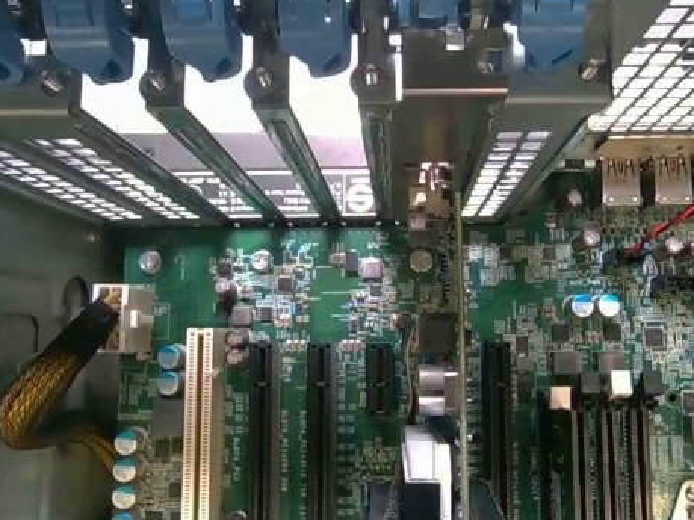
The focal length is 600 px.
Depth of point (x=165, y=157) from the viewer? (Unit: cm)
15.1 cm
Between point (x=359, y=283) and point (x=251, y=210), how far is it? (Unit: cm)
4.6 cm
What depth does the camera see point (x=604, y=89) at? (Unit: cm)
10.9 cm
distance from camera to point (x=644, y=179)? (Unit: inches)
7.9 in
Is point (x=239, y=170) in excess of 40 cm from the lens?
no
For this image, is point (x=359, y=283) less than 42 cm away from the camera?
yes
